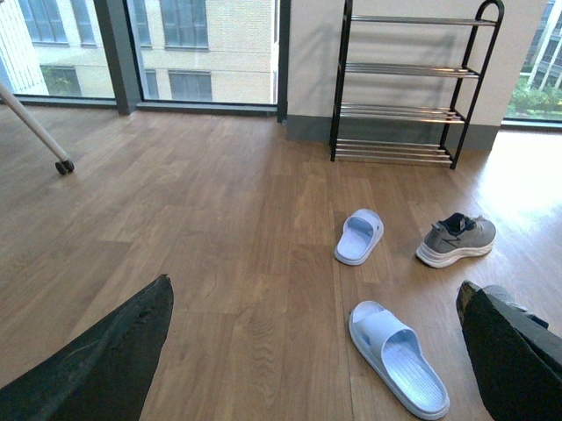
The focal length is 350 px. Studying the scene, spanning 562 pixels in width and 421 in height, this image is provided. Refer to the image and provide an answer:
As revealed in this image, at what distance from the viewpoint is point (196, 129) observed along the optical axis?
1.761 m

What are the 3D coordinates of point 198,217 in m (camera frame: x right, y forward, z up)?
(-0.247, 1.062, -0.005)

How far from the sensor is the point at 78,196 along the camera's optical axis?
1172 millimetres

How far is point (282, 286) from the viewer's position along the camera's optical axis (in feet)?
2.673

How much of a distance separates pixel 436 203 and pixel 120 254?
0.963 metres

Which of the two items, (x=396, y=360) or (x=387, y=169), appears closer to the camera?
(x=396, y=360)

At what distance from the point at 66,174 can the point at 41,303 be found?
0.726 meters

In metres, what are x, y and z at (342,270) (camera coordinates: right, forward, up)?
(0.153, 0.862, -0.136)

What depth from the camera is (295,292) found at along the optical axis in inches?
31.36

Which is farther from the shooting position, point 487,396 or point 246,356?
point 246,356

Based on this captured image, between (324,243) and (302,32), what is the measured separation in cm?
85.3

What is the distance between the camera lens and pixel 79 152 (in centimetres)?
150.7

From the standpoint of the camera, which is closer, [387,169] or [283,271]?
[283,271]

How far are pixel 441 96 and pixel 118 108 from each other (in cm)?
163.5

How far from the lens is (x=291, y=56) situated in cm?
137.4

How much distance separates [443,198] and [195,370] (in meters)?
0.945

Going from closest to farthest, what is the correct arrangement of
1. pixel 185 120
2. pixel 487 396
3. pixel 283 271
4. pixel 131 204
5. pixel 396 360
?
pixel 487 396
pixel 396 360
pixel 283 271
pixel 131 204
pixel 185 120

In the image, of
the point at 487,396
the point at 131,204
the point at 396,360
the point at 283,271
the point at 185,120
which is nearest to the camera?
the point at 487,396

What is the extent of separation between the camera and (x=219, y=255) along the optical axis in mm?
905

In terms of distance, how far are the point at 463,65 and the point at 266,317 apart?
1225 mm

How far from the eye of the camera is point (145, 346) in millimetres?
84

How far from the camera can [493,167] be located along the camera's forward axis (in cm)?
138.1

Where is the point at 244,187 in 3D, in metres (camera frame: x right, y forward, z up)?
(-0.126, 1.227, 0.099)
